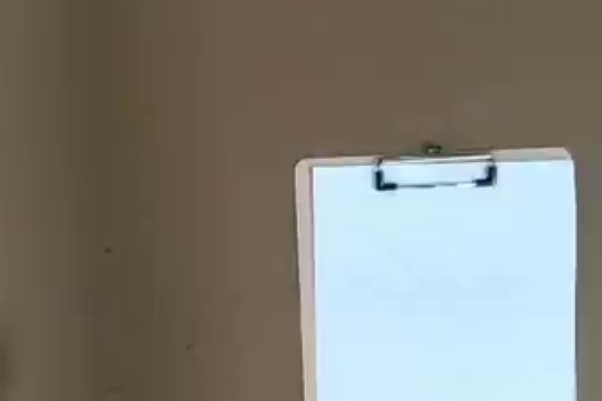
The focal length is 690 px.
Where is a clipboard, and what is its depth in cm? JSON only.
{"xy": [437, 253], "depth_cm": 56.1}
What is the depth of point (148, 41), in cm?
55.6
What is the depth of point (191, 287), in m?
0.56
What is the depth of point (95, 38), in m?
0.56
